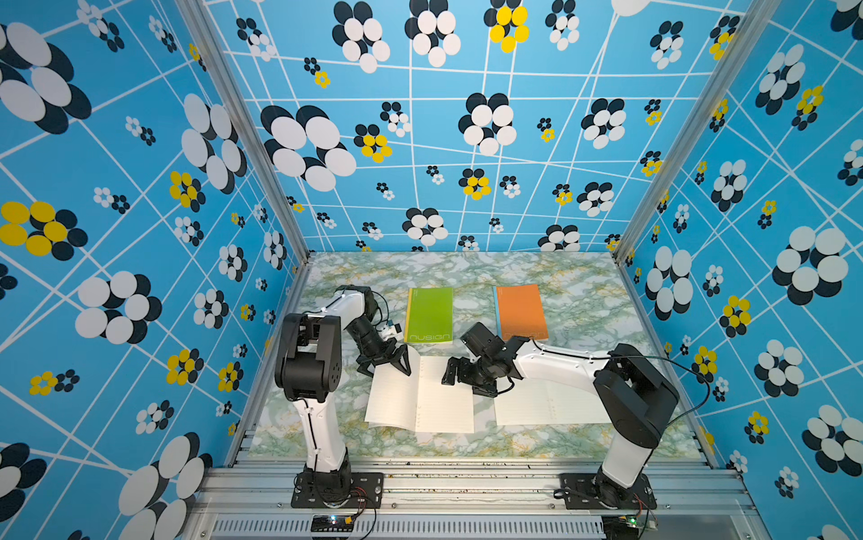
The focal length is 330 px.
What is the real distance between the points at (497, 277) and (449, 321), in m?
0.256
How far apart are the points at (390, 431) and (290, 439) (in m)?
0.249
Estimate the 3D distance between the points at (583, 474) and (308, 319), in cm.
70.5
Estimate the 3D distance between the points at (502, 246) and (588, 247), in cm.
32.6
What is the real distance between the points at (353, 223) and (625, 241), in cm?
97.1
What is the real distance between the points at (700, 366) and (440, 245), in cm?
86.6
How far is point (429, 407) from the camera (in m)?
0.874
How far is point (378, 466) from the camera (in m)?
0.816
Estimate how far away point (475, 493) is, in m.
0.764
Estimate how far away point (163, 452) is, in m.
0.657
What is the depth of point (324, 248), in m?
1.258
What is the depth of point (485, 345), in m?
0.720
